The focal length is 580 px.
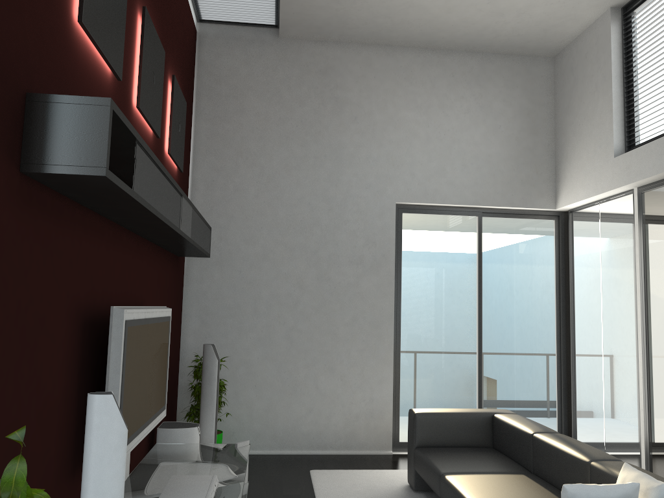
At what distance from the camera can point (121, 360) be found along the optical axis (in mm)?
2894

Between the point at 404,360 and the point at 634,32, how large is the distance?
397 cm

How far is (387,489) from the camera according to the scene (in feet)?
15.9

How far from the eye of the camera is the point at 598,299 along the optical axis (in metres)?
5.90

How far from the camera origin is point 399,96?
6.48 meters

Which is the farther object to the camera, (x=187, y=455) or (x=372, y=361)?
(x=372, y=361)

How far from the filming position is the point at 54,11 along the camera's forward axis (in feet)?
7.76

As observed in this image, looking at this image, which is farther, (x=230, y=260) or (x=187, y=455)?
(x=230, y=260)

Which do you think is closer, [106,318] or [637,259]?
[106,318]

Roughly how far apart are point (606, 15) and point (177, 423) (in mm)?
5538

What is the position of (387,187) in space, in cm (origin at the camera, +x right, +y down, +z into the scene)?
(61, -68, 636)

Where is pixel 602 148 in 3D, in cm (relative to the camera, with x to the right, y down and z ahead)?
(265, -99, 565)

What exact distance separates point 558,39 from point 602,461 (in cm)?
466

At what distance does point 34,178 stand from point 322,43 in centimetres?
482

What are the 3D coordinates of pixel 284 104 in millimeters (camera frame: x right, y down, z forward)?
(-525, -1590, 6337)

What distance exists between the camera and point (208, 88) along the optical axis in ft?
20.6

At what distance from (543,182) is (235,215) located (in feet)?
11.5

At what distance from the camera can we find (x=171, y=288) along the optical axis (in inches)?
210

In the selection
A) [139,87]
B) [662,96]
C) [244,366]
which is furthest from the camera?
[244,366]

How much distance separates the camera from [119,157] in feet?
9.61

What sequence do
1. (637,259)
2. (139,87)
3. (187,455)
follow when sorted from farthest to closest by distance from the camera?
(637,259) → (187,455) → (139,87)

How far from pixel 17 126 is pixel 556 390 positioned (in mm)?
6063

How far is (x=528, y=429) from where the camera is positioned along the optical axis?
4.26 metres
